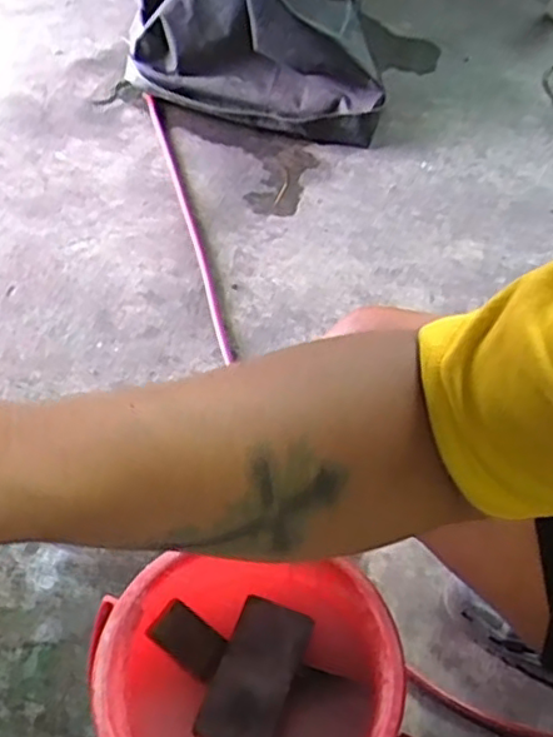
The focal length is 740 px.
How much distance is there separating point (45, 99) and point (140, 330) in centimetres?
68.6

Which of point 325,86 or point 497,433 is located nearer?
point 497,433

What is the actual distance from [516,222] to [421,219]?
0.168 metres

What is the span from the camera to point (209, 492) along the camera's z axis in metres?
0.270

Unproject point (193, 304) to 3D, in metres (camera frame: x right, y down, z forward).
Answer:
(-0.126, -0.096, 1.143)

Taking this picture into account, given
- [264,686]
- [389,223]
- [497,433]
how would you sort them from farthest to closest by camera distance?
1. [389,223]
2. [264,686]
3. [497,433]

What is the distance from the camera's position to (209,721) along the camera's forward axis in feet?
2.021

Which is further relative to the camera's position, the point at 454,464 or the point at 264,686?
the point at 264,686

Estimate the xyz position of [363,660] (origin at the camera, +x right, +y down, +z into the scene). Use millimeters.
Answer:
(76, 254, 629)

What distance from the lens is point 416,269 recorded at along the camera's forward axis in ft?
3.901

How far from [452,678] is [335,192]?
2.747 feet

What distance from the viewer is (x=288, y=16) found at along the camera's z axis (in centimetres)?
132.4

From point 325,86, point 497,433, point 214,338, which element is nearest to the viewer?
point 497,433

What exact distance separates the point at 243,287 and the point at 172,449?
3.023ft

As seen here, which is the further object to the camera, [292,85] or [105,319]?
[292,85]

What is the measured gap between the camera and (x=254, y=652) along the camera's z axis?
652mm

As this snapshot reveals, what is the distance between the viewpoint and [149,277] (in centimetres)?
117.8

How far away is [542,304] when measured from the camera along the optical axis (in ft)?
1.016

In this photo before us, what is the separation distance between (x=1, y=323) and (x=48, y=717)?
578 millimetres

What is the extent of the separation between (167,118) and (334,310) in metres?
0.585

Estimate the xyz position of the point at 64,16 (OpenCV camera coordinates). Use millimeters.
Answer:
(-459, -762, 1686)

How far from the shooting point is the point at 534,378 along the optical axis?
0.951 feet

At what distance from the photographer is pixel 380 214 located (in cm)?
126.4
